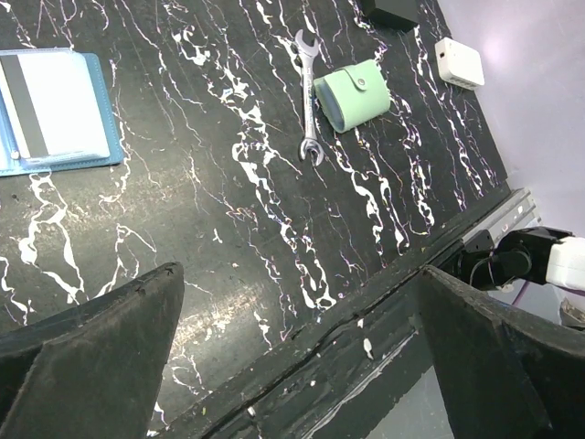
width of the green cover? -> Approximately 7.4 cm.
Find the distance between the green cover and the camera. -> Approximately 51.1 cm.
